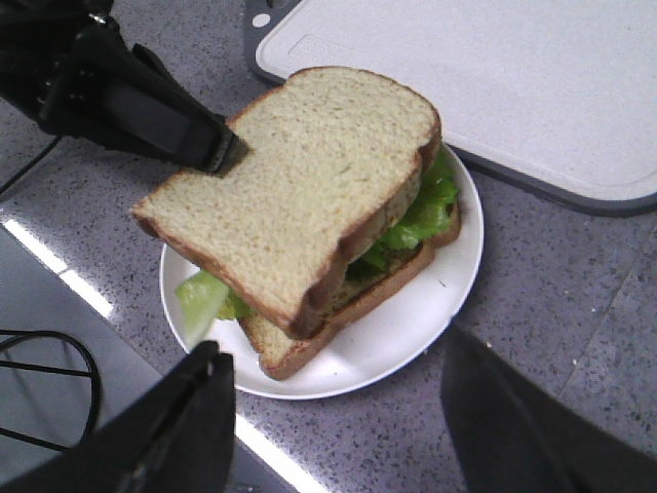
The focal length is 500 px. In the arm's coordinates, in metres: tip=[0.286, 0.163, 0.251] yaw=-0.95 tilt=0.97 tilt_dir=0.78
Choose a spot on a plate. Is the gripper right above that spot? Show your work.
Plate: pixel (368, 349)
Spot straight below the gripper: (409, 472)
Offset right in the image ≈ -0.014 m
Offset up in the image ≈ 0.057 m
Image right, in the arm's axes = (cos(yaw), sin(yaw)) = (cos(-0.95), sin(-0.95)) = (0.582, -0.813)
Image up, in the arm's axes = (-sin(yaw), cos(yaw)) = (0.813, 0.582)
Move = offset right · image right + offset up · image up = -0.014 · (0.582, -0.813) + 0.057 · (0.813, 0.582) = (0.038, 0.045) m
Goal = tip + move = (0.286, 0.163) + (0.038, 0.045) = (0.324, 0.208) m
Length of the move = √(0.038² + 0.045²) = 0.059 m
Lined up (within 0.02 m)? 0.059 ≥ 0.02, so no
